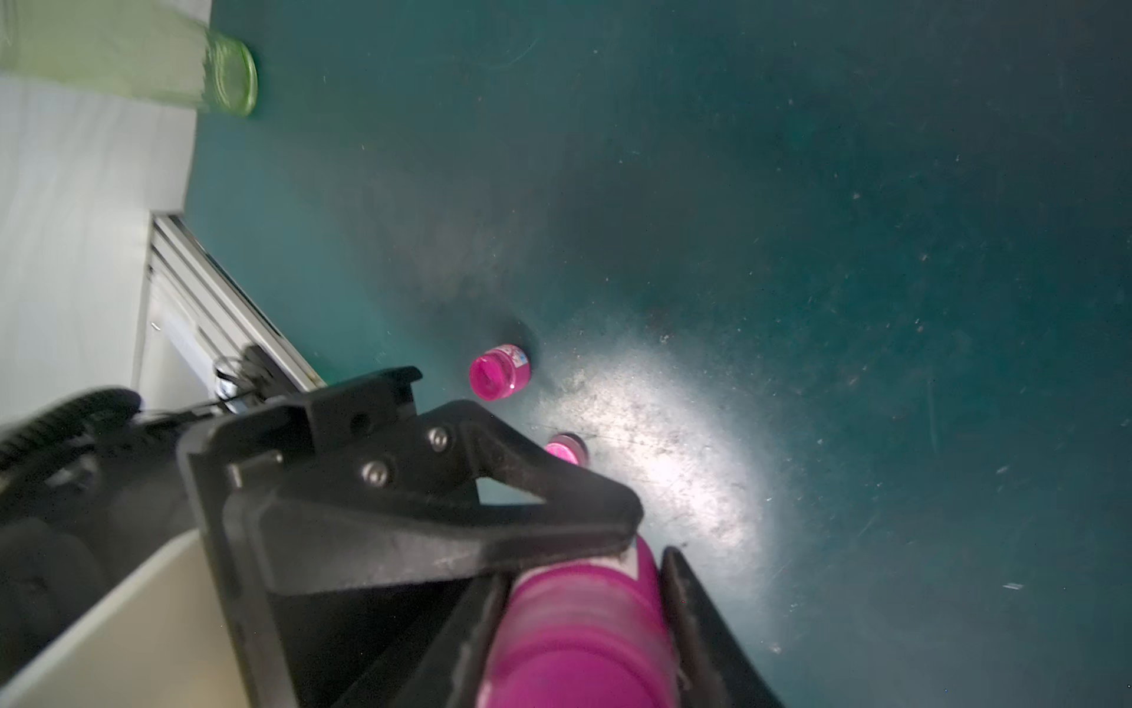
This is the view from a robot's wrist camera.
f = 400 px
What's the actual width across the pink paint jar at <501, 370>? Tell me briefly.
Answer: The pink paint jar at <501, 370> is roughly 45 millimeters across.
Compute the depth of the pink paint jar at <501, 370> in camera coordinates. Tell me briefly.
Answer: The z-distance from the camera to the pink paint jar at <501, 370> is 275 millimeters.
